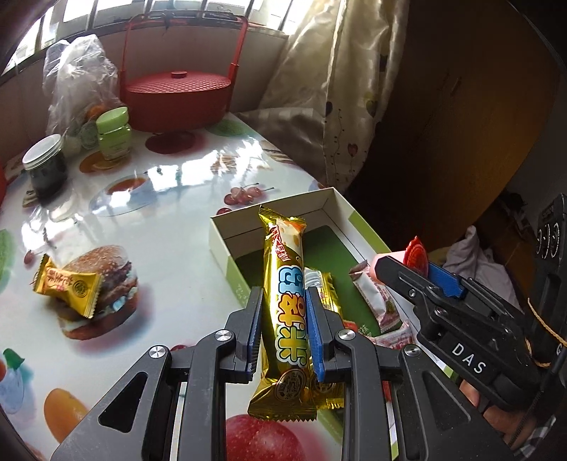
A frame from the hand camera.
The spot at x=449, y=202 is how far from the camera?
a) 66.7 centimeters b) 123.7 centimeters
a) 66.7 centimeters
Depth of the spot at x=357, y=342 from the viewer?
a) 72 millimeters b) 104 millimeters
a) 72 millimeters
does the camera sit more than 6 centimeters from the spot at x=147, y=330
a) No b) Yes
b) Yes
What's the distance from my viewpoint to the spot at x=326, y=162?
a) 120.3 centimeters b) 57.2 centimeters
b) 57.2 centimeters
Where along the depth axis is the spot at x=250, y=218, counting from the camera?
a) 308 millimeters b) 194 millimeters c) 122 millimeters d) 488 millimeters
b) 194 millimeters
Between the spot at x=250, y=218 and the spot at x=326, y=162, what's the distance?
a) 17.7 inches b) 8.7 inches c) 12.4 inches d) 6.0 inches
a) 17.7 inches
